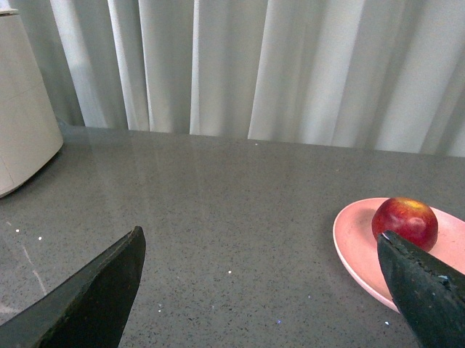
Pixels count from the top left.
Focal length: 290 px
Judged from the camera's view, is the sentence 'the apple is not on the gripper's left' true or false?
1. false
2. true
2
If this photo were placed immediately to the left of another photo, would the apple be closer to the join than to this photo's outer edge?
1. yes
2. no
1
Once the photo is flipped top to bottom, which side of the frame holds the plate at <354, 239>, left or right?
1. left
2. right
2
